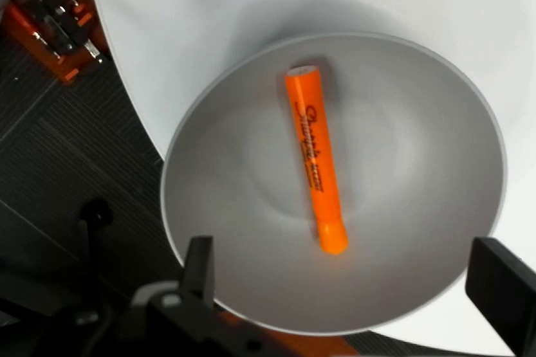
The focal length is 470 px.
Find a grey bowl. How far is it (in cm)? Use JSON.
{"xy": [411, 121], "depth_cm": 28.0}
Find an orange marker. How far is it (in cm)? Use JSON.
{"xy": [302, 80], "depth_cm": 25.1}
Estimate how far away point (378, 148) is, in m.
0.295
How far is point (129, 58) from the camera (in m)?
0.271
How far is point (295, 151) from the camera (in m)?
0.297
